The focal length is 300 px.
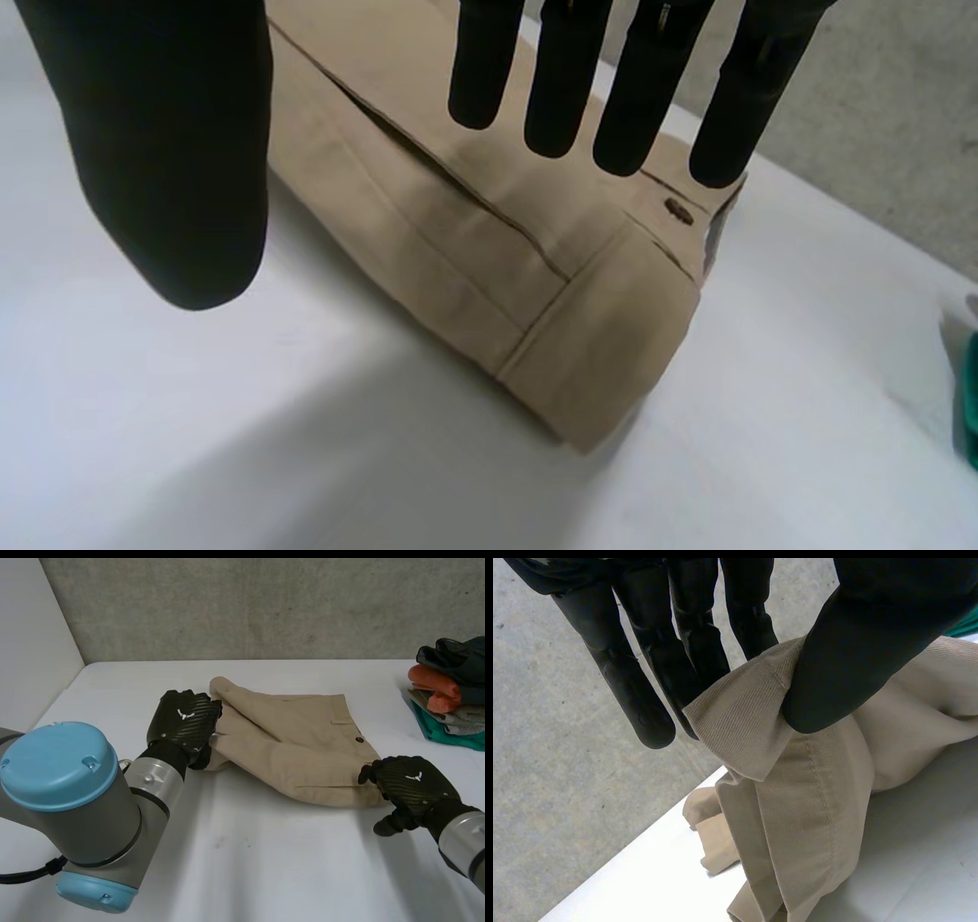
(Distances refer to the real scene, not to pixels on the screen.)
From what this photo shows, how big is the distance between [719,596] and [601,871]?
676mm

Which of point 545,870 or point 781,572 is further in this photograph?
point 781,572

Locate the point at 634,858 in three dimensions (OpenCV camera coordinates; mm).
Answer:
(-191, 216, 554)

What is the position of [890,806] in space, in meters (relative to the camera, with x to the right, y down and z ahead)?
(0.146, 0.061, 0.281)

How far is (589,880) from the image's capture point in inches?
23.52

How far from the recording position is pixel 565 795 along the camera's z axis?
600 mm

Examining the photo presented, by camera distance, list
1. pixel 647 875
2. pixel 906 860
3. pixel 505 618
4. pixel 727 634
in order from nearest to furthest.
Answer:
pixel 906 860 → pixel 647 875 → pixel 505 618 → pixel 727 634

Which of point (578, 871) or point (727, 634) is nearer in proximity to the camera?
point (578, 871)

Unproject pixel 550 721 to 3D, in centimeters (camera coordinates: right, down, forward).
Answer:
(-37.0, -4.1, 58.7)

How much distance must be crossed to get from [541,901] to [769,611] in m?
0.84

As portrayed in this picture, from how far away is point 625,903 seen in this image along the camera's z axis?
0.42m

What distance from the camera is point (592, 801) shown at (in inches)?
24.42

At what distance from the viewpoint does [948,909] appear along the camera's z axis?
0.602 ft

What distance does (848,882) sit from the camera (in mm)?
242

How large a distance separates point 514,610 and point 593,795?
386 mm

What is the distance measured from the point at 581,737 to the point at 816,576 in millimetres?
751

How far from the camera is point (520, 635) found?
566mm

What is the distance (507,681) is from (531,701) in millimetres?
51

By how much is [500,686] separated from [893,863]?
68.2 centimetres

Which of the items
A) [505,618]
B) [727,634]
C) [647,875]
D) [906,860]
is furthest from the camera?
[727,634]

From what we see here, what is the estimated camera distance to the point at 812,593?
2.732ft

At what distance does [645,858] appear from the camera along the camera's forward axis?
52.0 centimetres
